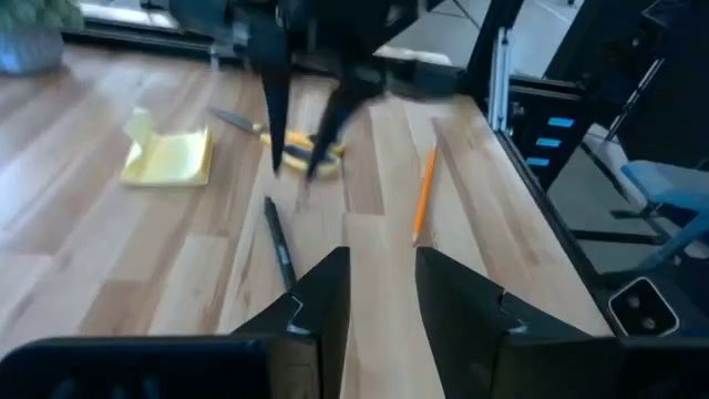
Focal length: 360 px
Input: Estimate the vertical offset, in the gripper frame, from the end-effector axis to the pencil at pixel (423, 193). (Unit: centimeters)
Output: down: 7.1
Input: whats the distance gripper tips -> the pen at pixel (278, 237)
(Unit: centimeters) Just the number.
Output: 22.5
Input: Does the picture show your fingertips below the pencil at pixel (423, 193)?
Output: yes
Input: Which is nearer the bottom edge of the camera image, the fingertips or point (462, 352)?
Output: point (462, 352)
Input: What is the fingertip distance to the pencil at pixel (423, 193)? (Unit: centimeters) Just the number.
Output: 29.8
